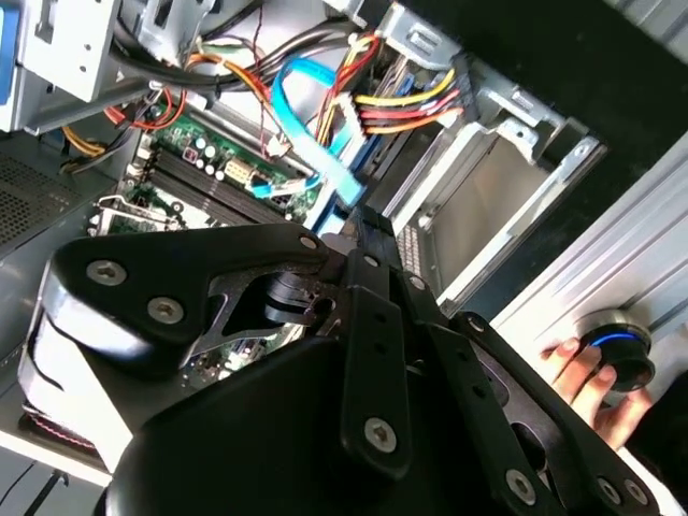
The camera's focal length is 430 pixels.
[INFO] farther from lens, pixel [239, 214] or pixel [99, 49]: Pixel [239, 214].
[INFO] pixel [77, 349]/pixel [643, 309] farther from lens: Pixel [643, 309].
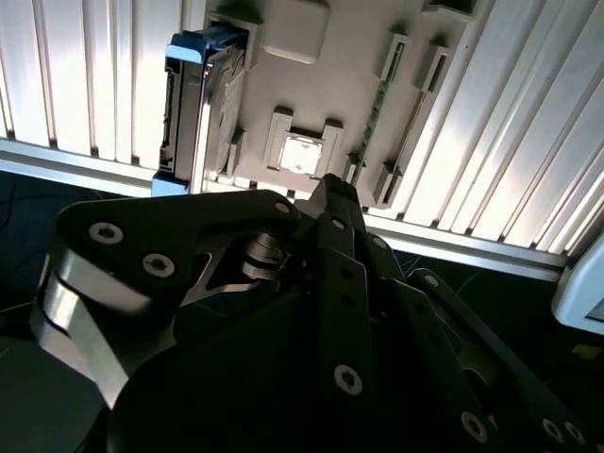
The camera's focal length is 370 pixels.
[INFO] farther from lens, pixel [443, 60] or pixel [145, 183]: Pixel [145, 183].
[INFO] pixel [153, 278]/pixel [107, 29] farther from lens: Pixel [107, 29].
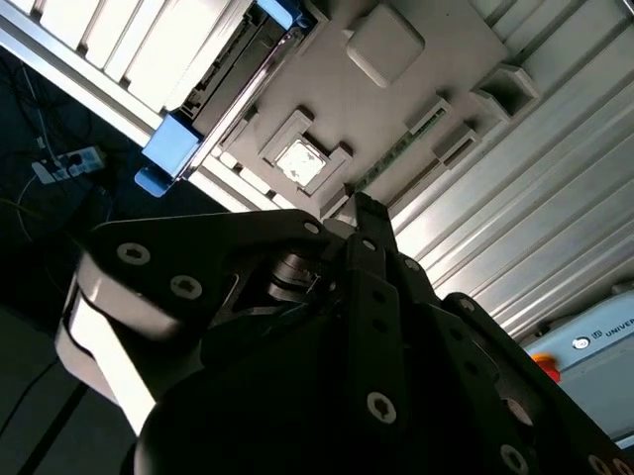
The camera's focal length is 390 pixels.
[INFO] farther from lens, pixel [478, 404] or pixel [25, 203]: Pixel [25, 203].
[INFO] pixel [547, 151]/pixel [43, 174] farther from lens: Pixel [43, 174].
